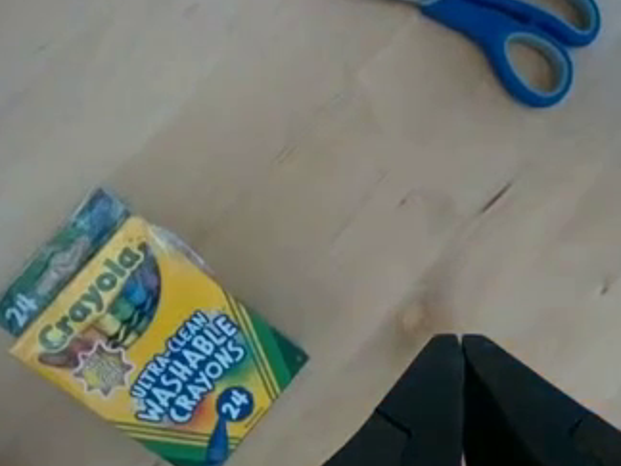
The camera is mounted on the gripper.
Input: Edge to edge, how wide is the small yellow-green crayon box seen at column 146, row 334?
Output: 2.8 in
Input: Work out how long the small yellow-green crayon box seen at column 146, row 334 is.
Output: It measures roughly 4.6 in.
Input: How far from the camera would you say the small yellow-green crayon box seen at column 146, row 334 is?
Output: Close to 9.8 in.
